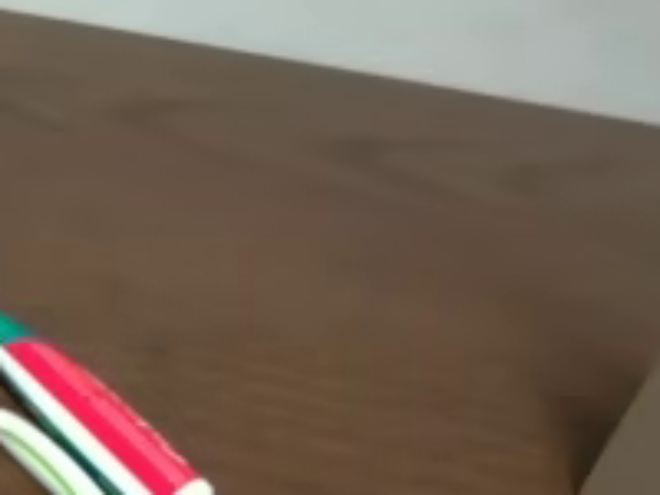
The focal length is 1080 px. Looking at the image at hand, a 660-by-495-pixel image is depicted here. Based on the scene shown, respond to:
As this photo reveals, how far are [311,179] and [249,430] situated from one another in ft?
0.614

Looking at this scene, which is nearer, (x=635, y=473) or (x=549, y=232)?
(x=635, y=473)

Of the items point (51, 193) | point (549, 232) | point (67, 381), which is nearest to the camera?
point (67, 381)

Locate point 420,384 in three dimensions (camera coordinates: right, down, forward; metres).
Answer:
(0.031, 0.051, 0.416)

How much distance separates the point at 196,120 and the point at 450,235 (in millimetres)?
137

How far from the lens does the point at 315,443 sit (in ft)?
1.219

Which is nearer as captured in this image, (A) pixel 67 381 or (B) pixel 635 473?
(A) pixel 67 381

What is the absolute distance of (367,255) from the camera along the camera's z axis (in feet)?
1.583

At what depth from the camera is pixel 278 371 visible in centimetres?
39.8

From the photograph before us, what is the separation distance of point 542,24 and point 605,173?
0.317 feet

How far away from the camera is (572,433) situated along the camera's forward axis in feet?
1.378

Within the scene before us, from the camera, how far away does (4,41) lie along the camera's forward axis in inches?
21.90

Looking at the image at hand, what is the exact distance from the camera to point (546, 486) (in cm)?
39.0

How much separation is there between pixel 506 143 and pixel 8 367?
0.366 metres

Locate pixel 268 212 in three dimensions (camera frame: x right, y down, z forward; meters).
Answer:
(-0.029, -0.016, 0.487)

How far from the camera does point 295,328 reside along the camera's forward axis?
42.2 centimetres

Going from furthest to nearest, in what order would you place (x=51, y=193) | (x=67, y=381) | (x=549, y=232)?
(x=549, y=232) > (x=51, y=193) > (x=67, y=381)

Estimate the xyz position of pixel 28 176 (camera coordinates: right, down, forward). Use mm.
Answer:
(-133, -31, 455)

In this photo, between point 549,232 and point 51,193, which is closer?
point 51,193

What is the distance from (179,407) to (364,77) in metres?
0.333

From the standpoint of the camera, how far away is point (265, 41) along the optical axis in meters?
0.631

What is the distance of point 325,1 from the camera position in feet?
2.047

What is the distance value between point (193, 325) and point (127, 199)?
8.6 centimetres
